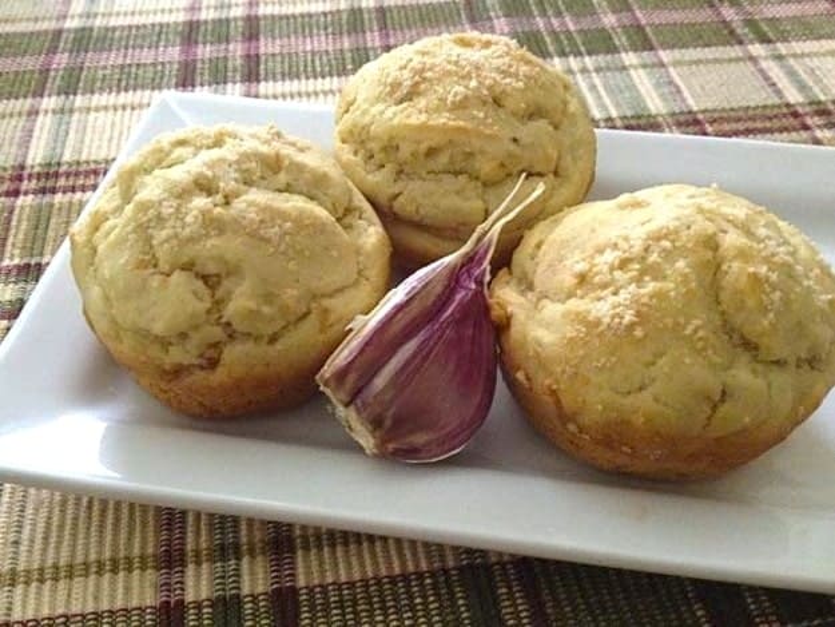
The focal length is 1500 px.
viewer distance to the garlic clove: 11 inches
estimated 3D distance, pixel x=326, y=515 to the muffin located at x=229, y=266: 2 inches
the muffin located at x=229, y=266 z distance from camera: 12 inches
